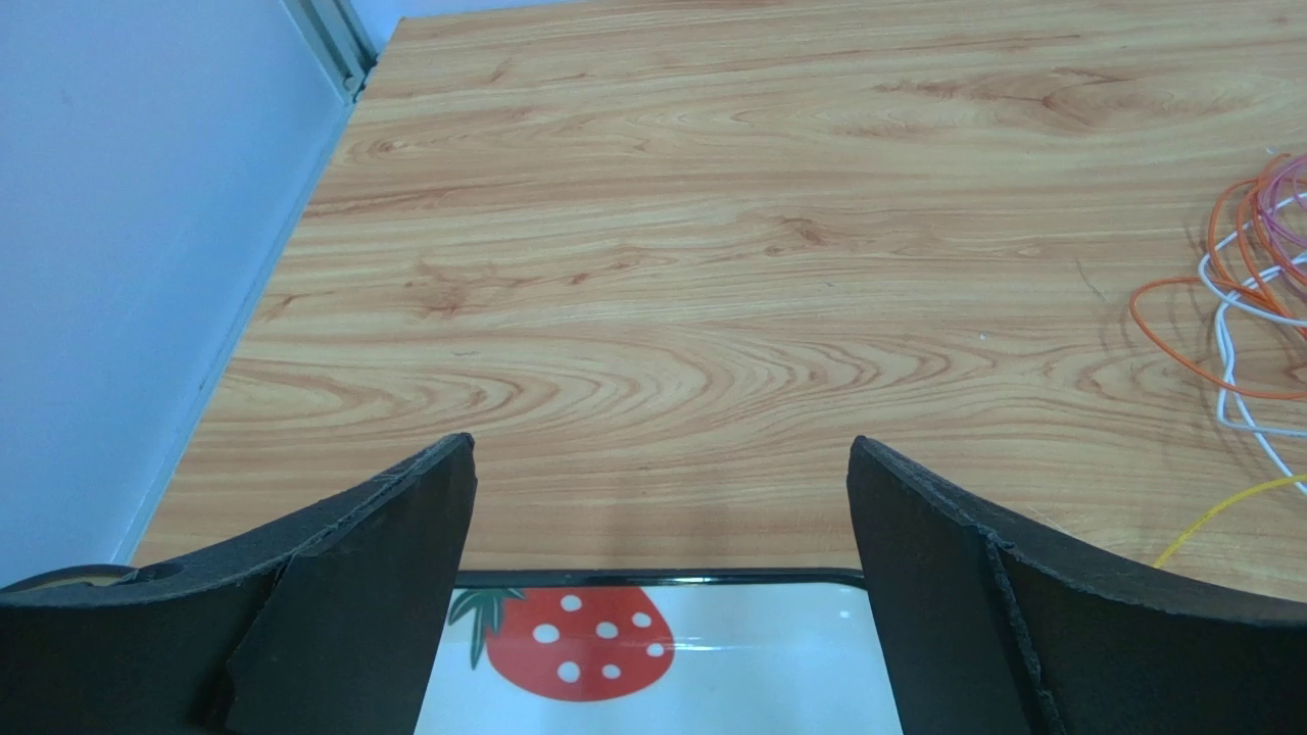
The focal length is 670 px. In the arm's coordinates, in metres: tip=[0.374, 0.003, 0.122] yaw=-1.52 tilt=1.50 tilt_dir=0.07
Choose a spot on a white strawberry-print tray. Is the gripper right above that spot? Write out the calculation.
White strawberry-print tray: at (687, 659)
Where the gripper would land: (701, 591)
Offset right in the image ~ -0.006 m
Offset up in the image ~ -0.020 m
Image right, in the arm's axes = (cos(yaw), sin(yaw)) = (cos(-1.52), sin(-1.52)) = (0.051, -0.999)
Image up, in the arm's axes = (-sin(yaw), cos(yaw)) = (0.999, 0.051)
Move = offset right * image right + offset up * image up = -0.006 * (0.051, -0.999) + (-0.020) * (0.999, 0.051) = (-0.020, 0.005) m
Target = tip + move = (0.374, 0.003) + (-0.020, 0.005) = (0.354, 0.008) m
Distance to move = sqrt((-0.020)**2 + 0.005**2) = 0.021 m
Lined up (within 0.02 m)? 0.021 >= 0.02, so no
